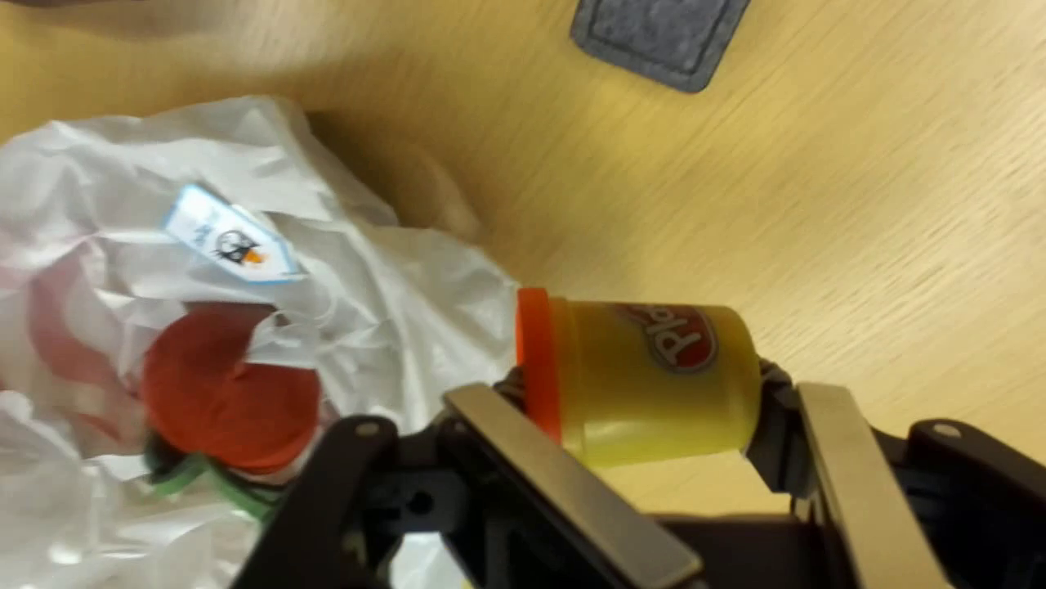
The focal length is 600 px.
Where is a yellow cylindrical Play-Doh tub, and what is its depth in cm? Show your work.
Position in the image: (654, 379)
Edge pixels: (524, 377), (759, 377)
Apparent span = 759 − 524 = 235 px
True span ≈ 5.3 cm
Distance = focal length × true span ÷ apparent span = 600 × 5.3 ÷ 235 = 13.5 cm
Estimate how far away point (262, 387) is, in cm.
27.9
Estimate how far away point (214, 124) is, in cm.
22.9
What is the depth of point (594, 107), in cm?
24.4
